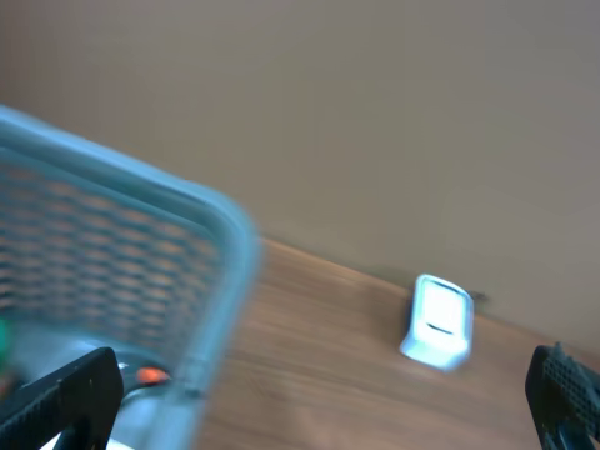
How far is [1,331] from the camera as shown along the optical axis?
38.7 centimetres

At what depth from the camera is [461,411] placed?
1.984 feet

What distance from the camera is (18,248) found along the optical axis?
0.418m

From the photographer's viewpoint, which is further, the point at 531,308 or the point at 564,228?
the point at 531,308

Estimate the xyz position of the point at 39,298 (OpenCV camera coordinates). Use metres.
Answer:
(-0.290, 0.082, 0.468)

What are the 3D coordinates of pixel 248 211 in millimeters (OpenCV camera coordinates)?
(-92, -23, 735)

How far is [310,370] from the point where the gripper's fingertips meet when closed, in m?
0.518

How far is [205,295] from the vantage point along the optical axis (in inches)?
14.48

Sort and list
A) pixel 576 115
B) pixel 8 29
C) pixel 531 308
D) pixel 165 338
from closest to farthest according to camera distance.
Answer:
pixel 165 338
pixel 576 115
pixel 8 29
pixel 531 308

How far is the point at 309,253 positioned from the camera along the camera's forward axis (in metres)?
0.751

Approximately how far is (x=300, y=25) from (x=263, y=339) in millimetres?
431

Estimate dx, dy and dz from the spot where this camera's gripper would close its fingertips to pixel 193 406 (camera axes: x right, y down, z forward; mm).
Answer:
(-66, 70, 139)

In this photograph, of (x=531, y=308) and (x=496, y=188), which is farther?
(x=531, y=308)

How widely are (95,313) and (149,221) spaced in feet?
0.552

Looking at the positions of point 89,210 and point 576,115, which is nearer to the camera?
point 89,210

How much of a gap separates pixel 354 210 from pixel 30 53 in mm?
543

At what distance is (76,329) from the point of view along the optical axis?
1.596ft

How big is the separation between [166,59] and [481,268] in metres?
0.617

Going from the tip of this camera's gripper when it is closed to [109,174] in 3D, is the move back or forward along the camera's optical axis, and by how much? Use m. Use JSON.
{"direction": "forward", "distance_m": 0.252}

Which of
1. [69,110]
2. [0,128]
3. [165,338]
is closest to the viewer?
[0,128]

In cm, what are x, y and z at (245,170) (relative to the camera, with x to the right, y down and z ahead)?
(-8.9, -9.0, 67.8)

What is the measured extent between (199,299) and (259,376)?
22.4 centimetres

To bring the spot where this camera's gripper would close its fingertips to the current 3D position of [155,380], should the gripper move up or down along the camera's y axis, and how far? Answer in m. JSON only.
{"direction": "down", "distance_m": 0.140}

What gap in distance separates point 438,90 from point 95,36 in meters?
0.479

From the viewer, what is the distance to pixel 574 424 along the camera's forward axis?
0.076 meters

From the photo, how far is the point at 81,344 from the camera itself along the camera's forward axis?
0.482 metres

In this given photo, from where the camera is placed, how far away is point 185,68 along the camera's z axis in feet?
1.917
